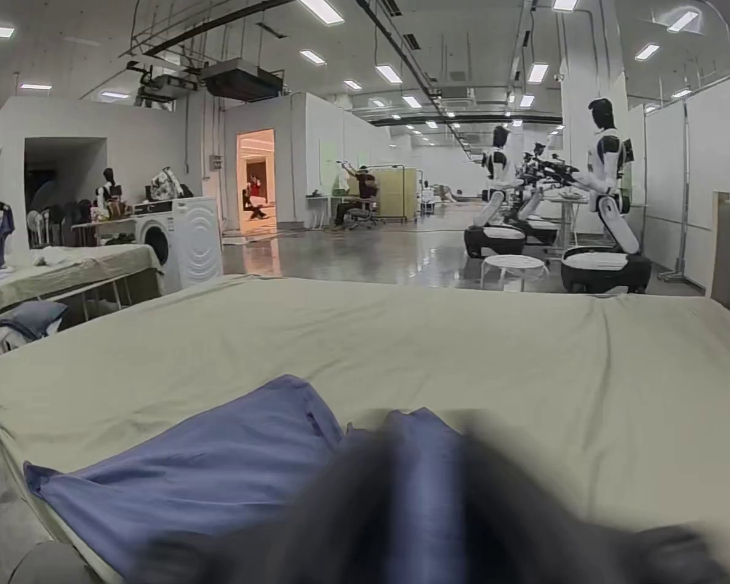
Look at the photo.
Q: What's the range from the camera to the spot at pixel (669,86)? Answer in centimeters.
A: Looks like 554.2 cm.
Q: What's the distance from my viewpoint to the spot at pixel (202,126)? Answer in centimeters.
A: It's 705.3 cm away.
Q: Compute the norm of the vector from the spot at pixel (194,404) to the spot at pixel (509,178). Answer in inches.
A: Close to 154.3 in.
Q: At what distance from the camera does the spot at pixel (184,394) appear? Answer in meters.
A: Roughly 0.569 m.
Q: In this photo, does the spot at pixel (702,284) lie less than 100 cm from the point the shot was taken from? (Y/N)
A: N.
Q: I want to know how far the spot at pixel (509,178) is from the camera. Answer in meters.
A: Approximately 3.611 m.
